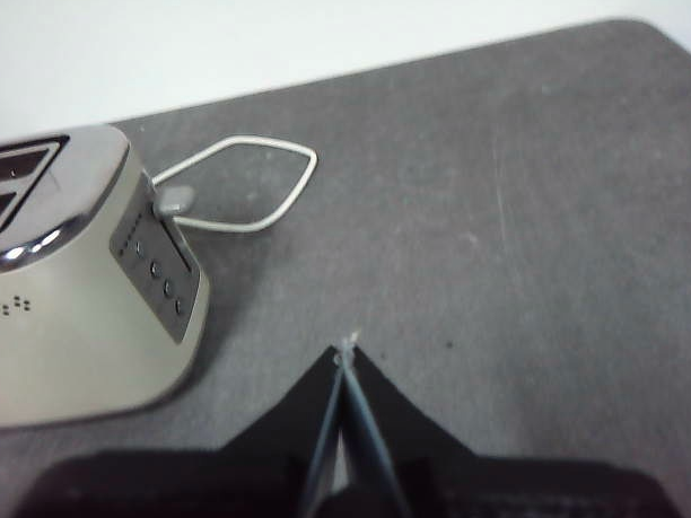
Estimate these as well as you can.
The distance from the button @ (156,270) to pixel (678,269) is 0.402 meters.
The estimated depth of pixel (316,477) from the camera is 0.087 meters.
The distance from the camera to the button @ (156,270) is 0.367 meters.
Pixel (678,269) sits 0.404 meters from the camera.
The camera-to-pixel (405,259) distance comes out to 0.474 meters.
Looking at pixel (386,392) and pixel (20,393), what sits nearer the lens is pixel (386,392).
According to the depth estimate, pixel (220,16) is 0.717 meters from the camera.
